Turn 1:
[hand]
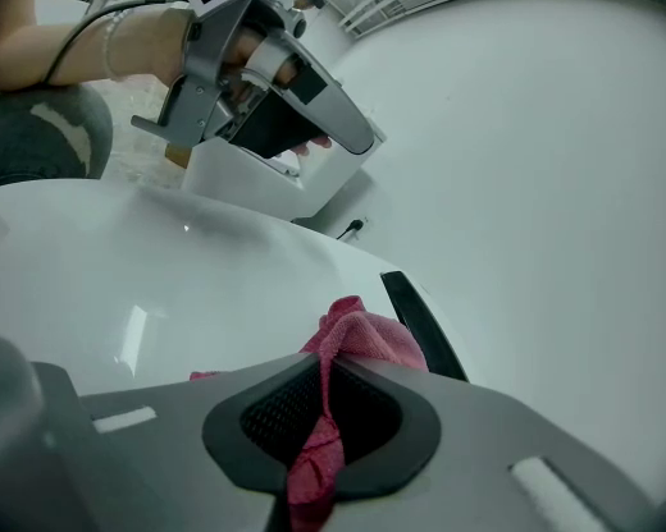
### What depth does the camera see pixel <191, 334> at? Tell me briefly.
Along the camera's viewing axis, pixel <191, 334> is 95 mm out.

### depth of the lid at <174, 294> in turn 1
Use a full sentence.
The camera depth at the lid at <174, 294> in turn 1 is 101 mm.

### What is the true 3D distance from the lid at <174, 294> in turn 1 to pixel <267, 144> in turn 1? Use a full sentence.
The distance from the lid at <174, 294> in turn 1 to pixel <267, 144> in turn 1 is 144 mm.

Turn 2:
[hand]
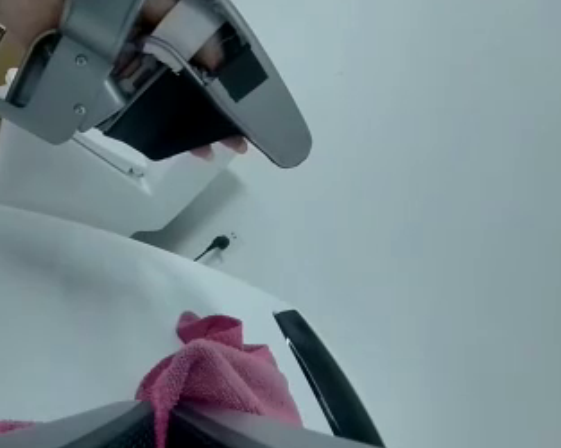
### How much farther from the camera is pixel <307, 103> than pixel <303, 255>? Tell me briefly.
Depth-wise, pixel <307, 103> exceeds pixel <303, 255> by 254 mm.

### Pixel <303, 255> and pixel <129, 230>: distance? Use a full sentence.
A straight line from pixel <303, 255> to pixel <129, 230> would be 476 mm long.

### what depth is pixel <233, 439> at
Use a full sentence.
In this image, the depth of pixel <233, 439> is roughly 66 mm.

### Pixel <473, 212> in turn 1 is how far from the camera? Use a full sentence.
The camera sees pixel <473, 212> in turn 1 at a depth of 403 mm.

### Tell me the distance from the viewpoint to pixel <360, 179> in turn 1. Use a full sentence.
Seen from the camera, pixel <360, 179> in turn 1 lies at a depth of 773 mm.

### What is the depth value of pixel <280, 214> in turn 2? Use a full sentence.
The camera is separated from pixel <280, 214> in turn 2 by 703 mm.

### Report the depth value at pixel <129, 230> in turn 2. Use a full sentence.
The distance between the lens and pixel <129, 230> in turn 2 is 680 mm.

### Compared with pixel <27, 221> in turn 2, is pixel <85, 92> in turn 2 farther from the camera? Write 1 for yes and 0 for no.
0

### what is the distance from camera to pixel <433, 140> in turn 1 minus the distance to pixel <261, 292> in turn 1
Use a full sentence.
Along the optical axis, pixel <433, 140> in turn 1 is offset behind pixel <261, 292> in turn 1 by 408 mm.

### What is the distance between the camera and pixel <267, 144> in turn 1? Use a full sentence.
Relative to the camera, pixel <267, 144> in turn 1 sits at a depth of 149 mm.

